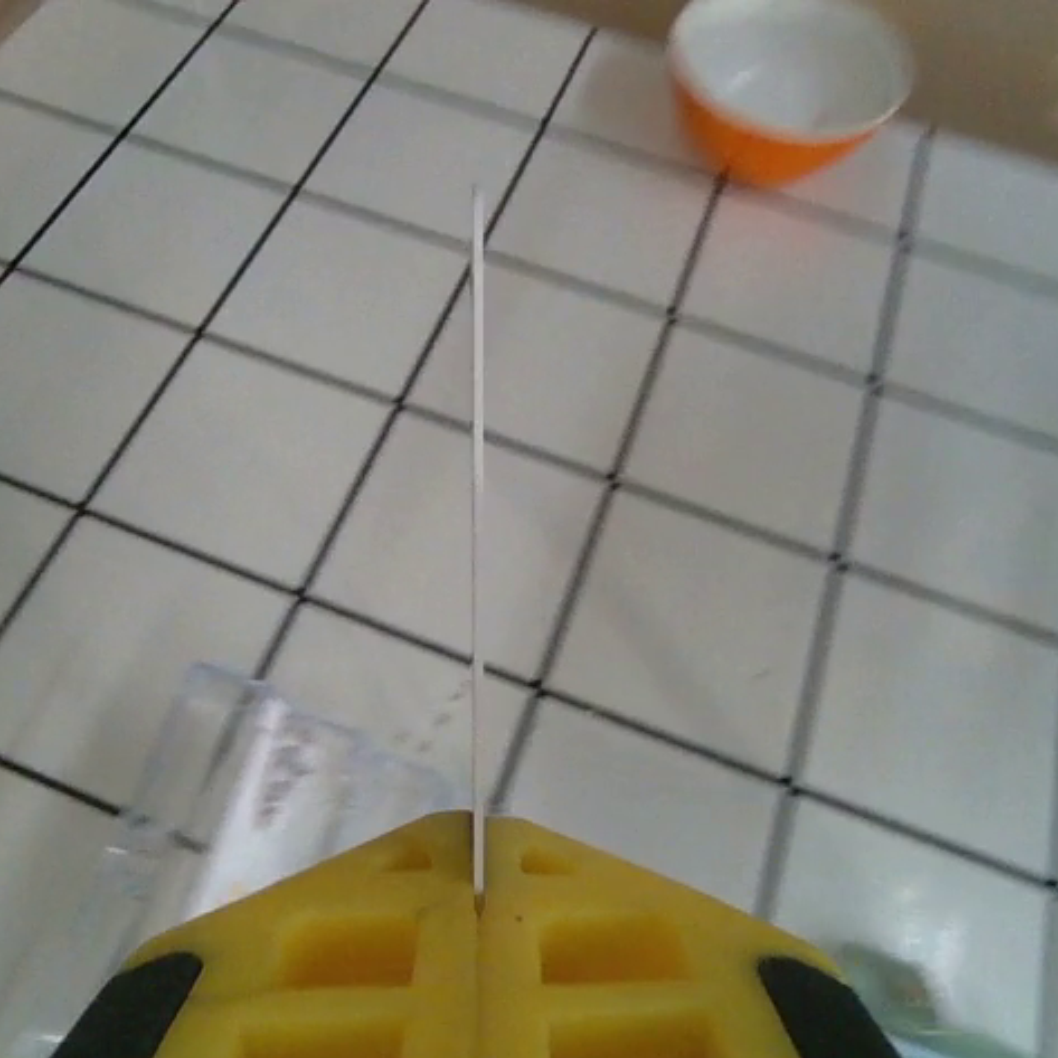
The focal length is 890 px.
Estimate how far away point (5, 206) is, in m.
0.433
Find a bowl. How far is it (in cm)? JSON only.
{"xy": [786, 83], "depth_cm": 46.7}
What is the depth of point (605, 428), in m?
0.395
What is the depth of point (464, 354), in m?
0.408
